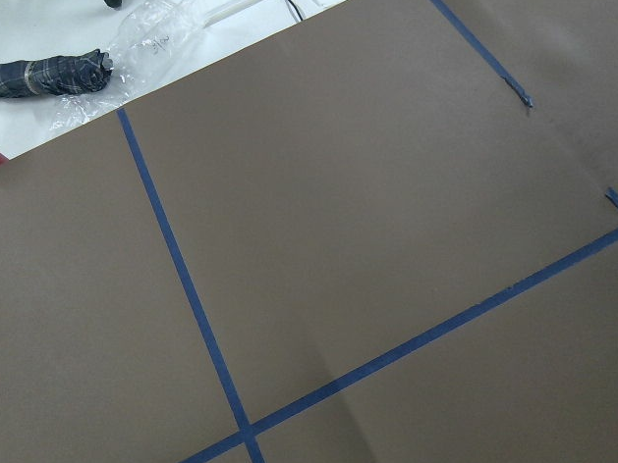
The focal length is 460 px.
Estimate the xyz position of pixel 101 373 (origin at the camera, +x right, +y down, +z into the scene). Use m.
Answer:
(-0.198, 0.135, 0.434)

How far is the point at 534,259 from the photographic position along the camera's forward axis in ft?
1.39

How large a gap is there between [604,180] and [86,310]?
1.732 feet

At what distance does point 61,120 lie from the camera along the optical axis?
67.5 cm

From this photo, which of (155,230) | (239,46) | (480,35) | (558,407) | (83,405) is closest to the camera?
(558,407)

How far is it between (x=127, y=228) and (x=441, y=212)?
1.077ft

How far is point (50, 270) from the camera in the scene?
1.579ft

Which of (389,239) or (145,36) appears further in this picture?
(145,36)

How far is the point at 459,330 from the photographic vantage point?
40.8 centimetres

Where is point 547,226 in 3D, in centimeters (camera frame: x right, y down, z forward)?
(22.6, -0.5, 43.3)

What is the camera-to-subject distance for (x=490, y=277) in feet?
1.38

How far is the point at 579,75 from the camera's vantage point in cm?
49.0

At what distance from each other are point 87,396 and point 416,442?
0.988 feet

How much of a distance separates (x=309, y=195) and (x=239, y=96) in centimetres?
15.8

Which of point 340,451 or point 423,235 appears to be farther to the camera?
point 423,235

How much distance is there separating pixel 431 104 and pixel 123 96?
17.62 inches

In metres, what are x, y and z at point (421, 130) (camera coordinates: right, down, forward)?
(0.121, -0.108, 0.488)

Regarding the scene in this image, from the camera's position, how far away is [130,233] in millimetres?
486

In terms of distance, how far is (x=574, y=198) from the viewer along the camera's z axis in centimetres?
44.0

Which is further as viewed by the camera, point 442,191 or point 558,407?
point 442,191

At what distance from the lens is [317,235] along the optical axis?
0.46 meters

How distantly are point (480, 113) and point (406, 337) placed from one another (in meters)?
0.25

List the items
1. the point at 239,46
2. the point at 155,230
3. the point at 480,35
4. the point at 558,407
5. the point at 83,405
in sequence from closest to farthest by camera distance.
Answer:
the point at 558,407
the point at 83,405
the point at 155,230
the point at 480,35
the point at 239,46
